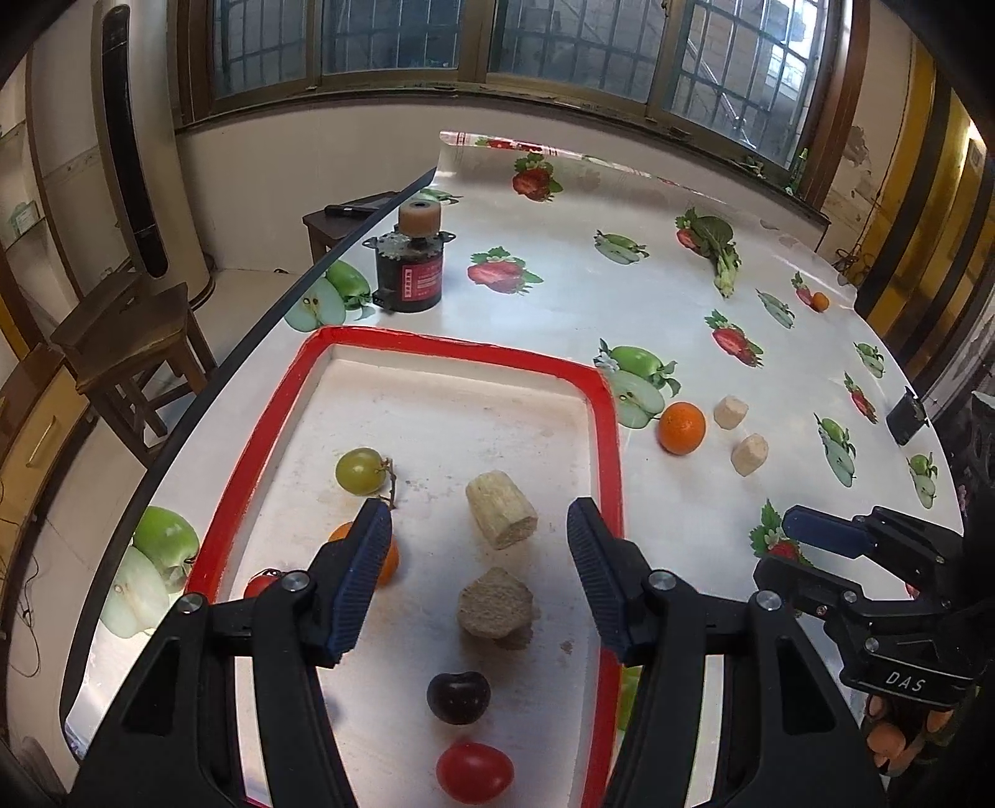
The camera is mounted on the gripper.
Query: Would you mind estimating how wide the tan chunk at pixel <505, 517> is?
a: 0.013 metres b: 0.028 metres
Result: b: 0.028 metres
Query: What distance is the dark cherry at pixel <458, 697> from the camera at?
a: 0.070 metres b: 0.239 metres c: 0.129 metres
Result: c: 0.129 metres
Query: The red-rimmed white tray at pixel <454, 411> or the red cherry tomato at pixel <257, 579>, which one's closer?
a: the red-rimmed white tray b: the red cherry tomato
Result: b: the red cherry tomato
